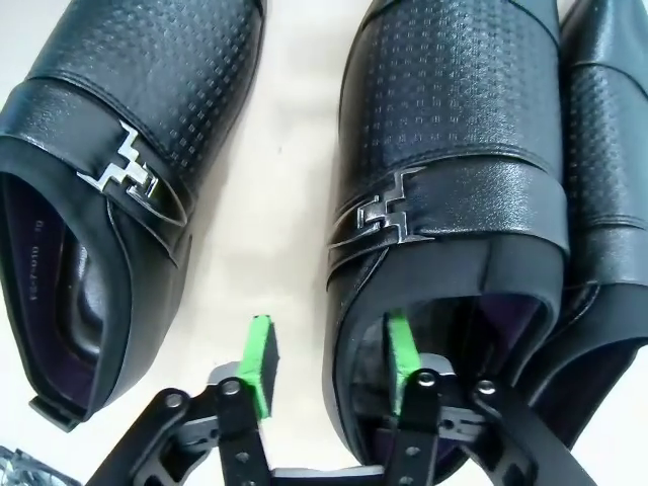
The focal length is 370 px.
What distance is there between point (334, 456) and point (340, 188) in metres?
0.22

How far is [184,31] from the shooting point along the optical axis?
0.11 meters

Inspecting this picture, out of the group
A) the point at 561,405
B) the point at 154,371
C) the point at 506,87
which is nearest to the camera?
the point at 506,87

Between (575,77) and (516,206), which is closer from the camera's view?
(516,206)

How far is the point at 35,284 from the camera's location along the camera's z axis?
0.422 feet

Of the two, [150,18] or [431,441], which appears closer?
[431,441]

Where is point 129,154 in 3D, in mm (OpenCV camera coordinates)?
(-64, -32, 105)

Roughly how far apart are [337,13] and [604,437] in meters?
0.44

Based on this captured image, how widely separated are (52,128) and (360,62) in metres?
0.12

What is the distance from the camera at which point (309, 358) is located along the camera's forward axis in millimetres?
219

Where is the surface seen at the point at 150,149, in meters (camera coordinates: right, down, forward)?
(-0.060, -0.035, 0.113)

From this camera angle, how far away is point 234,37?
0.13m

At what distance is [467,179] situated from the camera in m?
0.10

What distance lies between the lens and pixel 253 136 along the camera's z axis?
0.17 meters

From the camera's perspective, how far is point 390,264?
104 mm

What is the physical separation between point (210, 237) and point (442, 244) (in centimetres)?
13.4

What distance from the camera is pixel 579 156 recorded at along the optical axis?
4.63 inches

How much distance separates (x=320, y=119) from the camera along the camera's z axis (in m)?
0.17

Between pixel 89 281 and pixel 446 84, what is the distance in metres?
0.19

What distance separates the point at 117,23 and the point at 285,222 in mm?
124

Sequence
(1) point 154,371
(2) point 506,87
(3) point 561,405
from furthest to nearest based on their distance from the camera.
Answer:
1. (1) point 154,371
2. (3) point 561,405
3. (2) point 506,87

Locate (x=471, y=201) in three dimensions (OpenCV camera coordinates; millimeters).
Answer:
(40, -14, 94)

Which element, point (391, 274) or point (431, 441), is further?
point (391, 274)
